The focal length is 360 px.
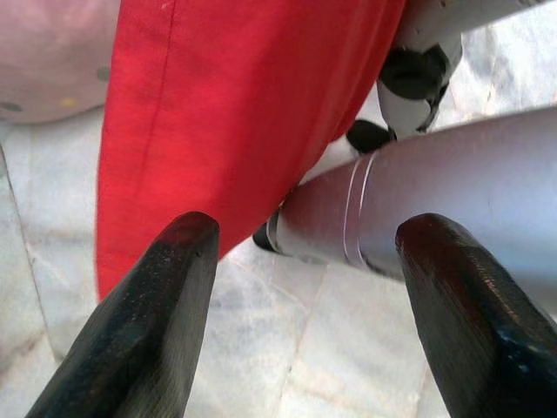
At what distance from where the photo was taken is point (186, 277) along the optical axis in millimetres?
68

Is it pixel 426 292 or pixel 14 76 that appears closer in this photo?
pixel 426 292

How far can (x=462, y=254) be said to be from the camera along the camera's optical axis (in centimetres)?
7.6

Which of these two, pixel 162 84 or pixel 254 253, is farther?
pixel 254 253

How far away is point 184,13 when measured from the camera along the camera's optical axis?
116 millimetres

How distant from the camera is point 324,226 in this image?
24.3 cm

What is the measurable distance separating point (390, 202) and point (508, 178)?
59 millimetres

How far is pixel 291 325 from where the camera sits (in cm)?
69.3

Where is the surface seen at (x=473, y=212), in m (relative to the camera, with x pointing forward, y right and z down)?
(0.146, 0.080, 0.002)

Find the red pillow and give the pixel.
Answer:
(243, 104)

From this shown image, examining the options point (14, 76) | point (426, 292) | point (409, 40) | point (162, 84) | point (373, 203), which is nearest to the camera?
point (426, 292)

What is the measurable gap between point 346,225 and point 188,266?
15.8cm

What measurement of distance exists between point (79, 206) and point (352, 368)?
64.9cm

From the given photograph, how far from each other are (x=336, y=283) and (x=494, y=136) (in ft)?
1.898

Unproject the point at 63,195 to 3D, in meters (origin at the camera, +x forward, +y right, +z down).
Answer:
(0.753, -0.461, -0.025)

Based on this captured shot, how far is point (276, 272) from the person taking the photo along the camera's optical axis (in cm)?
70.6

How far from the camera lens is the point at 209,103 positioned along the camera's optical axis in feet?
0.439

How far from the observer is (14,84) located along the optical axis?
1.991 ft
